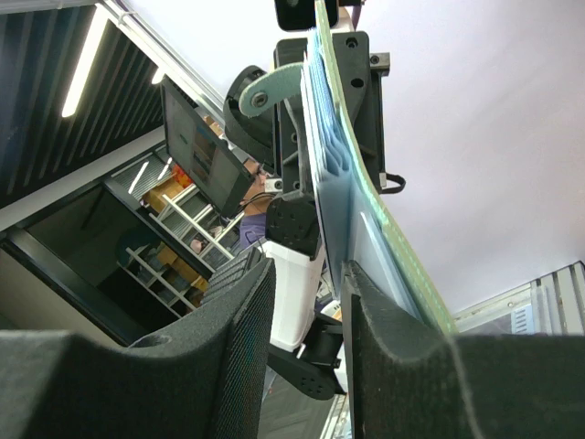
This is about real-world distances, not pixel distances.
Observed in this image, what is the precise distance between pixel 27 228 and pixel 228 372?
15.413 feet

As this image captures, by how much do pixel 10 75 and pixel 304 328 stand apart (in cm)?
322.9

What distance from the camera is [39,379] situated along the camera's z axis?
34 mm

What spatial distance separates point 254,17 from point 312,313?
47.0 centimetres

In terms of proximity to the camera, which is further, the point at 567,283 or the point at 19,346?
the point at 567,283

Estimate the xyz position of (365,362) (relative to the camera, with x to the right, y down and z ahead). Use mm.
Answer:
(13, 25, 68)

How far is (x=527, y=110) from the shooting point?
0.536 metres

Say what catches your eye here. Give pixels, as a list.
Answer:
- blue leaves (329, 165)

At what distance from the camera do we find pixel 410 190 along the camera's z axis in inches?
26.99

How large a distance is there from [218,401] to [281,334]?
435 mm

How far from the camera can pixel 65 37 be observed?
2934mm

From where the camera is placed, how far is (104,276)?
429.3cm

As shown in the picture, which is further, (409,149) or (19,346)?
(409,149)

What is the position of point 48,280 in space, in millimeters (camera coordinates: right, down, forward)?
(-2322, 582, 3950)

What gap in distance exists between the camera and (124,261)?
14.604ft

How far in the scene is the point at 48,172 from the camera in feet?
13.206

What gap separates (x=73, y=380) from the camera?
0.037m

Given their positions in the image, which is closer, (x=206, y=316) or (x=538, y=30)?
(x=206, y=316)
